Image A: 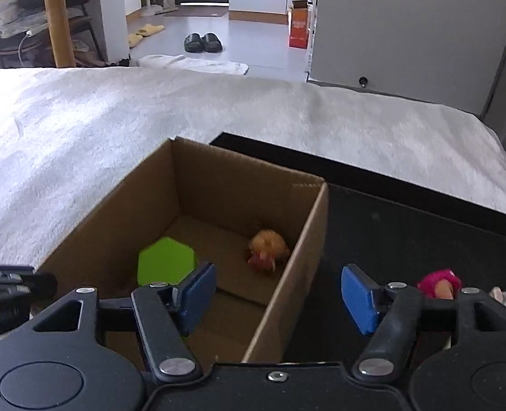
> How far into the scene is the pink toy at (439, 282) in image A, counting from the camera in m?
0.258 meters.
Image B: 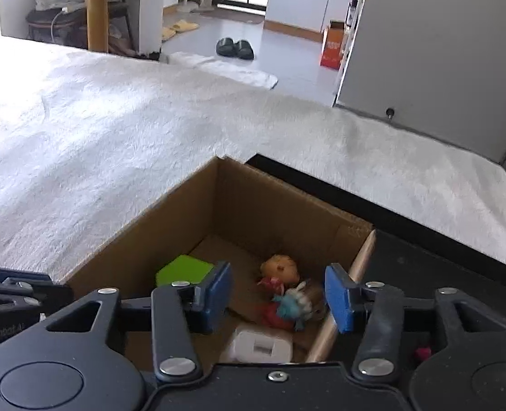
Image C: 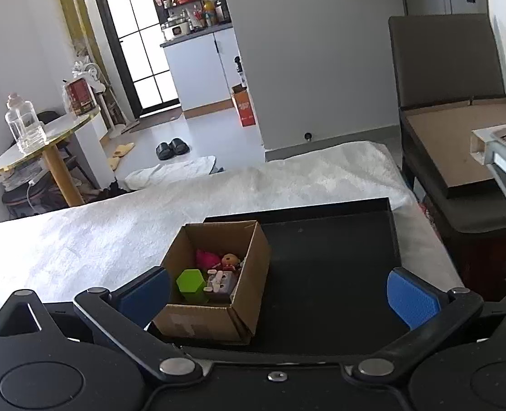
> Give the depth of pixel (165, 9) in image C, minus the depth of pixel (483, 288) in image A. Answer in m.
2.388 meters.
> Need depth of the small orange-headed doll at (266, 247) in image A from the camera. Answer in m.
0.285 meters.
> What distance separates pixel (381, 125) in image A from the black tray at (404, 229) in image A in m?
0.216 meters.
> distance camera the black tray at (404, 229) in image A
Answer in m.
0.343 meters.
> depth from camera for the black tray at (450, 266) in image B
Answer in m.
0.344 meters.
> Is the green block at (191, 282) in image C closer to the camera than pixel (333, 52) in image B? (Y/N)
Y.
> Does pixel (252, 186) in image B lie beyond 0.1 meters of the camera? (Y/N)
Y.
